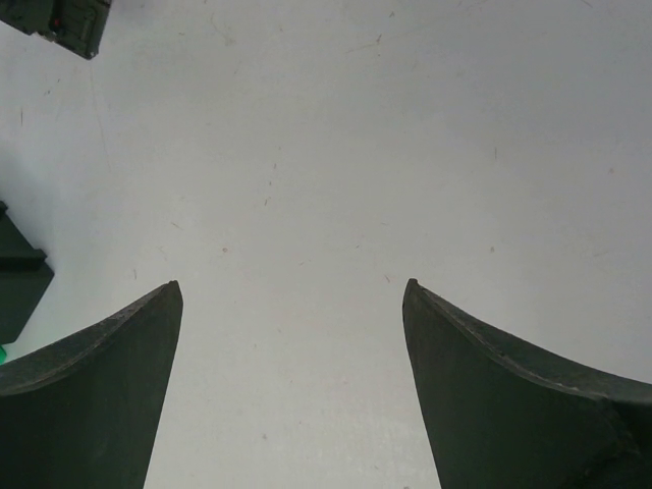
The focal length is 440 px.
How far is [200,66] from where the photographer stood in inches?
15.79

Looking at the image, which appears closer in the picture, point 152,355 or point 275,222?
point 152,355

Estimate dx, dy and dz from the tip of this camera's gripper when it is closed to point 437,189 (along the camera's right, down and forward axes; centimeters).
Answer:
(9.3, -5.7, 17.8)

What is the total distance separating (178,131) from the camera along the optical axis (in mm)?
407

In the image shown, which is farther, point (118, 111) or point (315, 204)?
point (118, 111)

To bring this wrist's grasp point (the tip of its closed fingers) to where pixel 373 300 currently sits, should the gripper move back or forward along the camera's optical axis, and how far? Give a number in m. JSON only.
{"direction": "forward", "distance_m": 0.190}

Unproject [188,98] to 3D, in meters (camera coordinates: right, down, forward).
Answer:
(-0.129, -0.138, 0.404)

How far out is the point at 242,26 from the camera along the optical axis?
38.8 cm

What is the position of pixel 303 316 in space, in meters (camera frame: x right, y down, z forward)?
(-0.019, 0.058, 0.357)

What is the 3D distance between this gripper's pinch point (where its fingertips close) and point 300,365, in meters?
0.223

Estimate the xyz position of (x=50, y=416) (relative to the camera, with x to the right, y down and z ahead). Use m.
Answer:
(-0.044, 0.027, 0.066)

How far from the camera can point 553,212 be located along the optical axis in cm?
30.2

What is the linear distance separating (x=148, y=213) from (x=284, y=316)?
17.2cm

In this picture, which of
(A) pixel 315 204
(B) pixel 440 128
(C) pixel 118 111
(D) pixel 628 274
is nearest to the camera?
(D) pixel 628 274

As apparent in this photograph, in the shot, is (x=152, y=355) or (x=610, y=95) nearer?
(x=152, y=355)

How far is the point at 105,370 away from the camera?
0.086m

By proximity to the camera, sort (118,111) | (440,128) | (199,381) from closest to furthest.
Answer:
(440,128), (199,381), (118,111)

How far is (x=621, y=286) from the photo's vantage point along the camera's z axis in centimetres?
28.8

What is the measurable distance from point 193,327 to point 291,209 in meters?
0.143

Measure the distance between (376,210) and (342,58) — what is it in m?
0.127

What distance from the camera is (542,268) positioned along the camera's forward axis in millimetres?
303

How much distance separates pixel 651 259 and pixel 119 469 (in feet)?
1.028

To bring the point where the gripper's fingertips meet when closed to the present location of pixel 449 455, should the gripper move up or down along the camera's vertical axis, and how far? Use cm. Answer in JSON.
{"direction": "down", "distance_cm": 3.4}

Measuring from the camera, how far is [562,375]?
0.260 feet

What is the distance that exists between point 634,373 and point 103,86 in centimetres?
51.4

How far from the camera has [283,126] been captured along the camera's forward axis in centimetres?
37.0

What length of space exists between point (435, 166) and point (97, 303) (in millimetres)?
351
